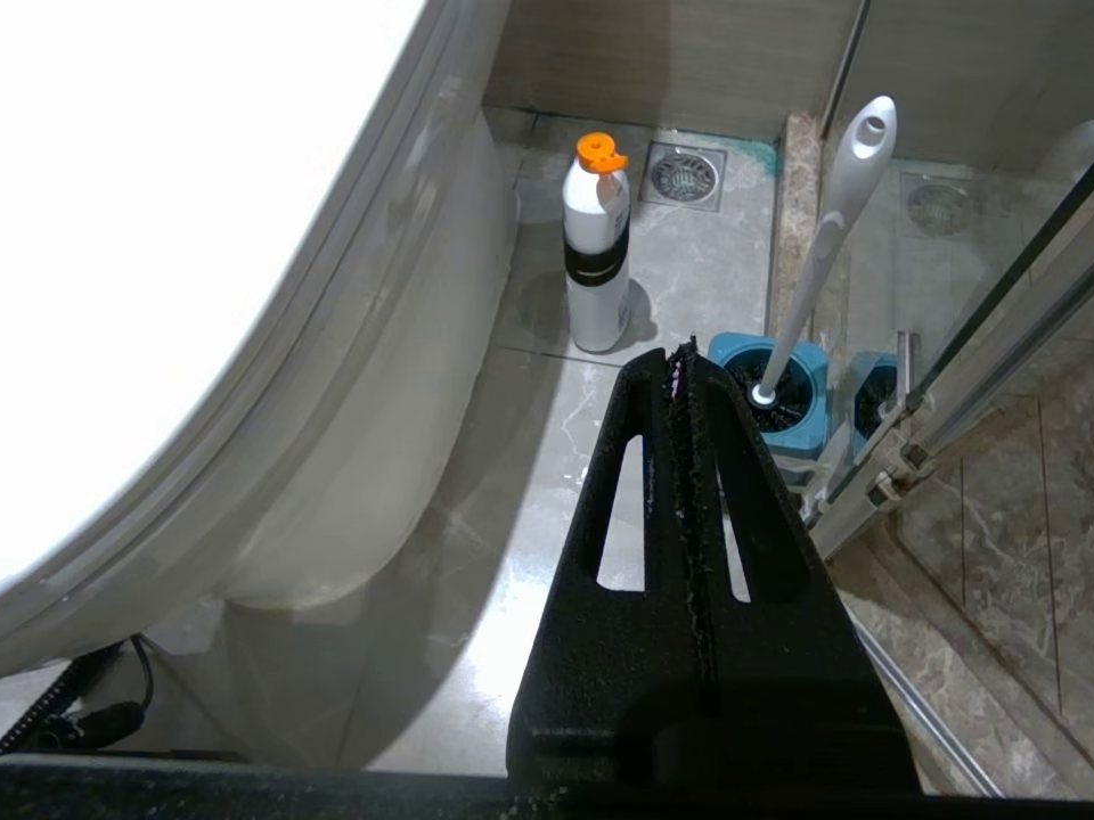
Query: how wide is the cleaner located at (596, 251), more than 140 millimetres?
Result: no
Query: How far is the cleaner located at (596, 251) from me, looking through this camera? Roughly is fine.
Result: 0.64 metres
